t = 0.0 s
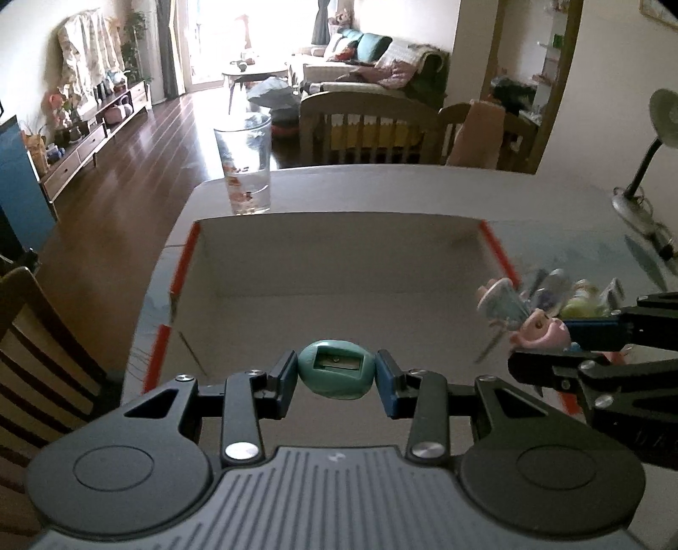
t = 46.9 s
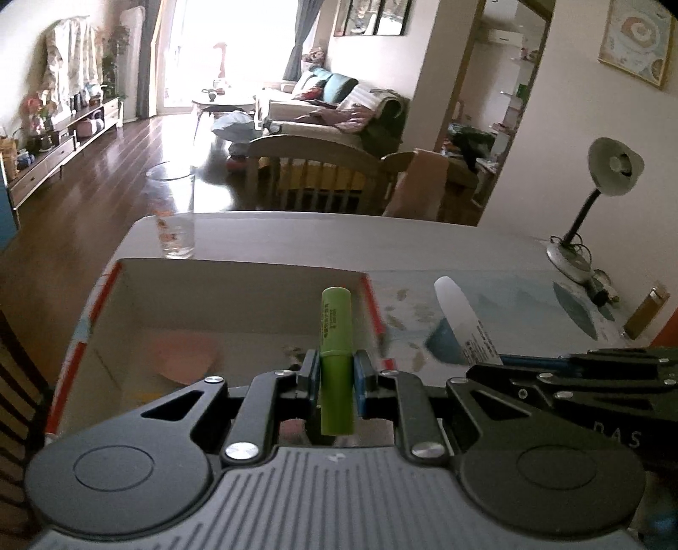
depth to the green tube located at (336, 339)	14.8 cm
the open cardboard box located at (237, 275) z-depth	33.2 cm
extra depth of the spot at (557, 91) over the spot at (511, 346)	39.8 cm
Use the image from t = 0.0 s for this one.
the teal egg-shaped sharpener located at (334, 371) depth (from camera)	14.2 cm
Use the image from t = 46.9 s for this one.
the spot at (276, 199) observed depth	191.1 cm
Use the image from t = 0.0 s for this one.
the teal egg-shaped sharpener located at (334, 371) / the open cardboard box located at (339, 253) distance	18.6 cm
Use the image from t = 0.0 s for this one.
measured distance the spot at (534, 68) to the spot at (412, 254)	414.4 cm
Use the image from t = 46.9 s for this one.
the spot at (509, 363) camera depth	15.6 cm
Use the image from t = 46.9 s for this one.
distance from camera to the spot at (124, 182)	216.3 cm
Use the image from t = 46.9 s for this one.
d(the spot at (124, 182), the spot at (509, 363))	290.9 cm
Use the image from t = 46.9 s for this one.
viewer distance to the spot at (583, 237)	89.3 cm
